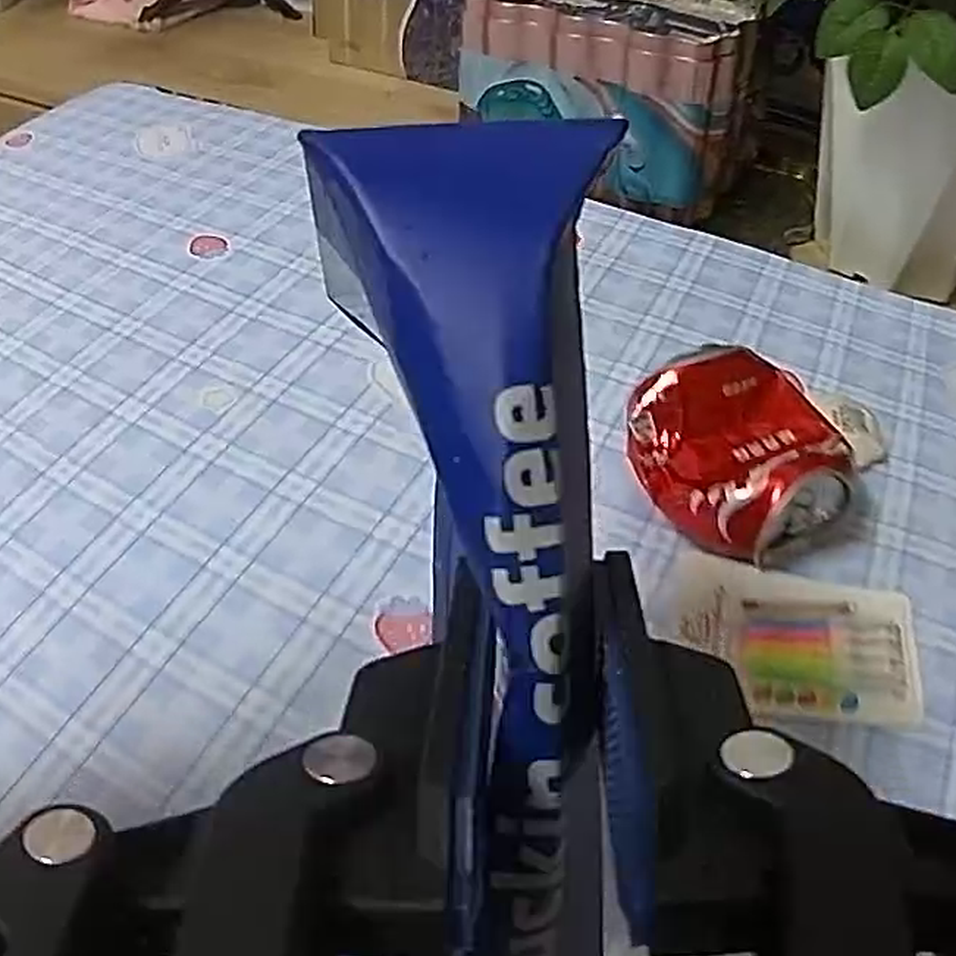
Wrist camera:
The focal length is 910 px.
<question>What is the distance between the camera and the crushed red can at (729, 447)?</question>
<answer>The camera sees the crushed red can at (729, 447) at a depth of 37.8 cm.</answer>
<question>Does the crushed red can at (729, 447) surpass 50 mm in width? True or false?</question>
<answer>true</answer>
